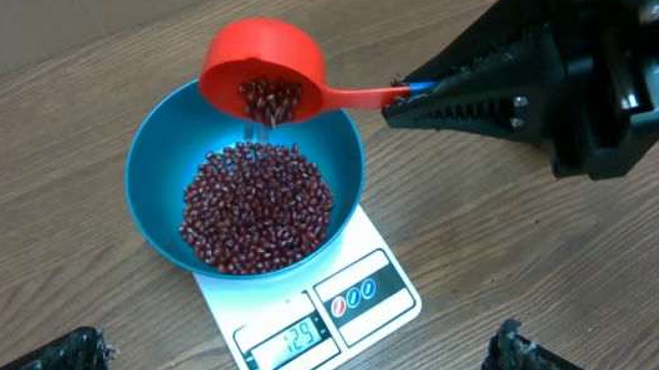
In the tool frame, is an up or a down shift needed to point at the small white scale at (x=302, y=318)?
Down.
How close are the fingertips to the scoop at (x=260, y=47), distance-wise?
13.4 cm.
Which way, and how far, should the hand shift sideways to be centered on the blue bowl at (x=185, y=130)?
Left: 9.5 cm.
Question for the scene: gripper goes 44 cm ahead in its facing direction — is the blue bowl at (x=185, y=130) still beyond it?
No.
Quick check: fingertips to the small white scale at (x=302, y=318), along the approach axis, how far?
17.8 cm.
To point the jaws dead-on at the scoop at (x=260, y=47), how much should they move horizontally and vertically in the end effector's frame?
Left: 1.8 cm / up: 5.7 cm.
